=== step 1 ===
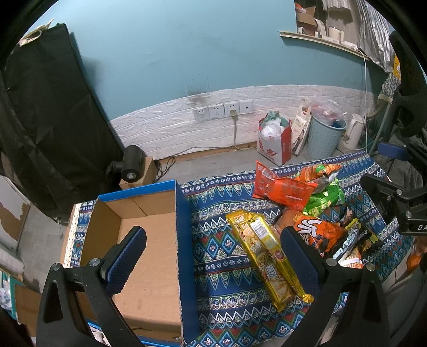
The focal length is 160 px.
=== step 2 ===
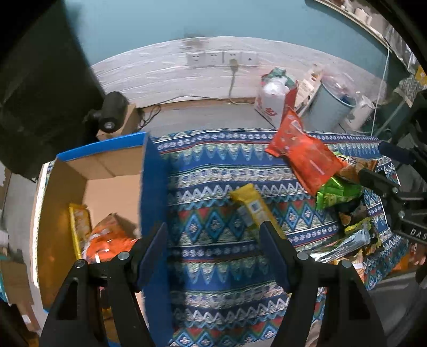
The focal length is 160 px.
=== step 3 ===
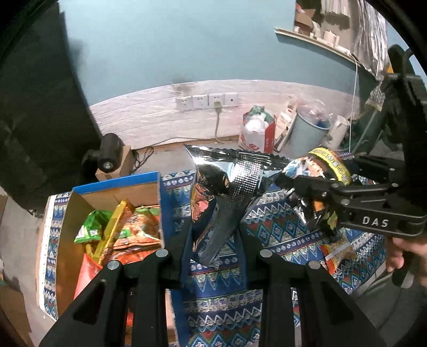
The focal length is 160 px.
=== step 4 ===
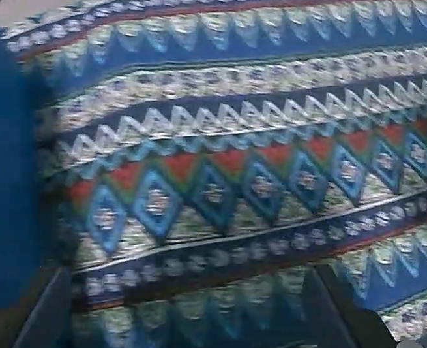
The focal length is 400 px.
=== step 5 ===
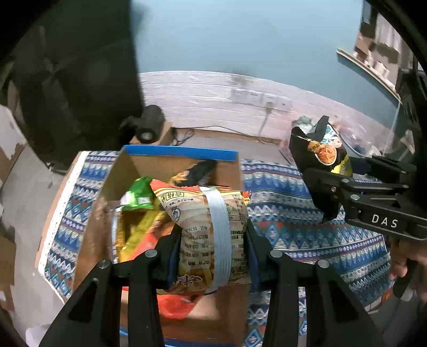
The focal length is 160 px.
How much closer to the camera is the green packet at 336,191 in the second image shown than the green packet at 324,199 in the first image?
6.8 centimeters
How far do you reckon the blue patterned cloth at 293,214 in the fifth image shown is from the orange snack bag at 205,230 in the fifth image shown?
approx. 30.1 centimeters
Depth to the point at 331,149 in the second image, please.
approx. 30.9 centimeters
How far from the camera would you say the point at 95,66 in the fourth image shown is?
approx. 27.9 centimeters
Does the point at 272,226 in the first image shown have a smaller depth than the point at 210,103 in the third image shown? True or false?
true
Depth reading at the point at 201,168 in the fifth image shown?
approx. 26.8 centimeters
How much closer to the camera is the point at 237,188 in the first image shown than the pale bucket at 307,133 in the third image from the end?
39.6 centimeters
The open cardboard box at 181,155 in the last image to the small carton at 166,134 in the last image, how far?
approx. 64.2 centimeters
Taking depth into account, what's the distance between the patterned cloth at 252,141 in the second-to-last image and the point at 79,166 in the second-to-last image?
approx. 12.0 centimeters
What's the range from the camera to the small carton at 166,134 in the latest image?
approx. 86.9 centimeters
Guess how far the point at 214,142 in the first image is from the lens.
approx. 101.4 centimeters
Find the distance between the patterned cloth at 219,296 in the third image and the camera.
approx. 23.3 centimeters
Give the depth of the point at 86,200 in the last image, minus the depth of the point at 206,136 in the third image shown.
-68.0 centimeters
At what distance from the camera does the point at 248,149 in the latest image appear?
approx. 95.6 centimeters
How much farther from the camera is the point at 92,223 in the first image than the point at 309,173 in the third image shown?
15.4 centimeters
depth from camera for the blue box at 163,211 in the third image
approx. 24.9 centimeters
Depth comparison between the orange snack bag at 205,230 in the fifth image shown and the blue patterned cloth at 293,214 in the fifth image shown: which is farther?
the blue patterned cloth
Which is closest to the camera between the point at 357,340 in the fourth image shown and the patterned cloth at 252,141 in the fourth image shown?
the point at 357,340 in the fourth image shown
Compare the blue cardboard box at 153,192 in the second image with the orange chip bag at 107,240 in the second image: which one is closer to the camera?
the orange chip bag
